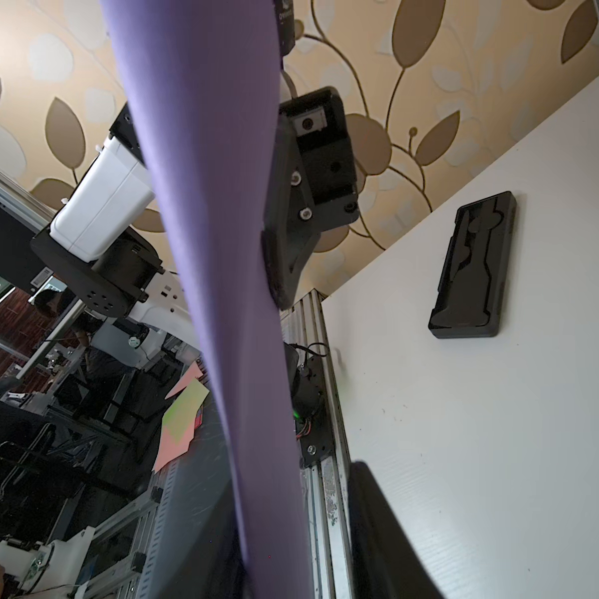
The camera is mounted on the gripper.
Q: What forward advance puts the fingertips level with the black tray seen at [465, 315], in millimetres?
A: 346 mm or so.
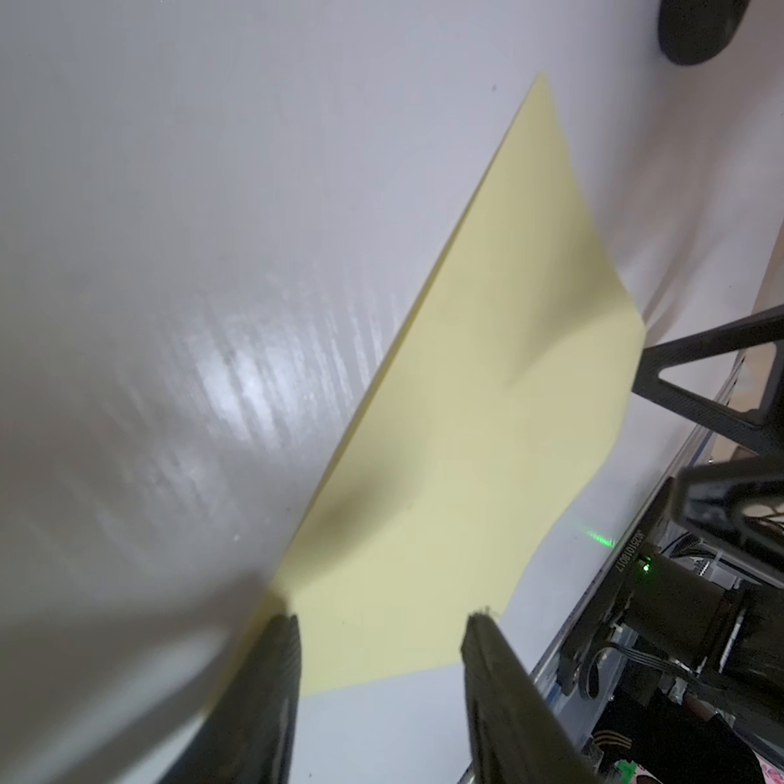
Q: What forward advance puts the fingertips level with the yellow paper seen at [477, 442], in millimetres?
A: 45 mm or so.
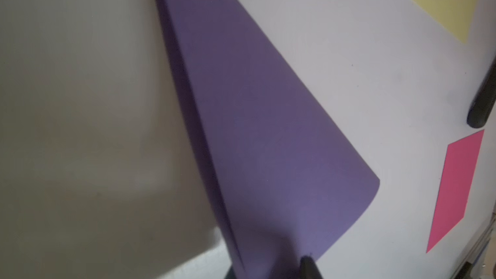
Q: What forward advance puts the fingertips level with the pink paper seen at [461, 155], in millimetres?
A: 198 mm or so.
